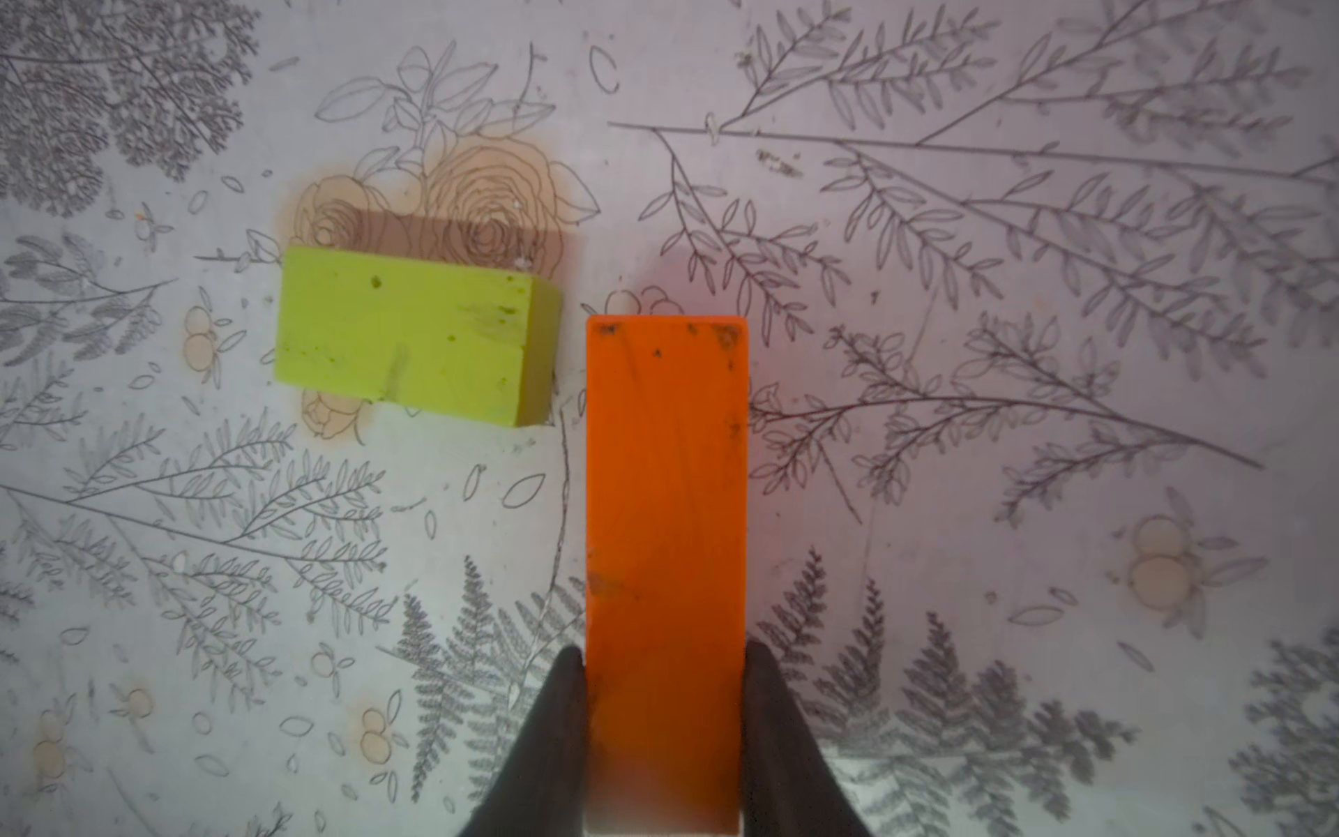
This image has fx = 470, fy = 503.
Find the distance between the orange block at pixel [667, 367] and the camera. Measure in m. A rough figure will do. 0.08 meters from the camera.
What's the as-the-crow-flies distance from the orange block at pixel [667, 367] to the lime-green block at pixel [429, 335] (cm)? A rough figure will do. roughly 5 centimeters
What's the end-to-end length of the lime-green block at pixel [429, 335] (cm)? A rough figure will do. It comes to about 6 centimeters.
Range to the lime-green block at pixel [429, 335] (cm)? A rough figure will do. Somewhere near 10 centimeters.
